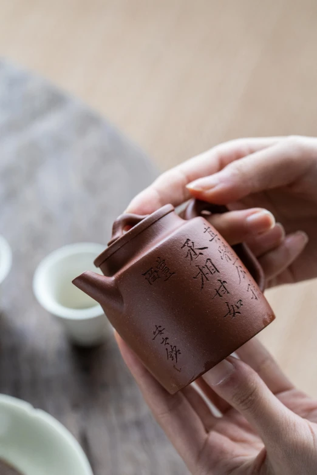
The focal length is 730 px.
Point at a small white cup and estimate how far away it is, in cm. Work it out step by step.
Position in the image: (69, 296)
Opposite edges: (58, 249), (87, 346)
Span in pixels = sqrt((87 - 58)**2 + (346 - 249)**2) = 101 px
True span ~ 6.2 cm
Depth = focal length * true span / span in pixels = 730 * 6.2 / 101 = 44.8 cm
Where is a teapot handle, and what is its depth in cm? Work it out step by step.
Position in the image: (238, 249)
Opposite edges: (192, 200), (265, 286)
Span in pixels = sqrt((265 - 192)**2 + (286 - 200)**2) = 113 px
True span ~ 6.4 cm
Depth = focal length * true span / span in pixels = 730 * 6.4 / 113 = 41.3 cm
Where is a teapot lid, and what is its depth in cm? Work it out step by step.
Position in the image: (132, 232)
Opposite edges: (93, 261), (171, 204)
Span in pixels = sqrt((171 - 93)**2 + (261 - 204)**2) = 97 px
True span ~ 4.9 cm
Depth = focal length * true span / span in pixels = 730 * 4.9 / 97 = 36.9 cm
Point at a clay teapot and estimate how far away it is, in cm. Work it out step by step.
Position in the image: (178, 291)
Opposite edges: (115, 222), (235, 349)
Span in pixels = sqrt((235 - 115)**2 + (349 - 222)**2) = 175 px
True span ~ 8.8 cm
Depth = focal length * true span / span in pixels = 730 * 8.8 / 175 = 36.7 cm
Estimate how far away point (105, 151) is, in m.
0.526
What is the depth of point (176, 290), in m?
0.359
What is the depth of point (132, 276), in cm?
36.3
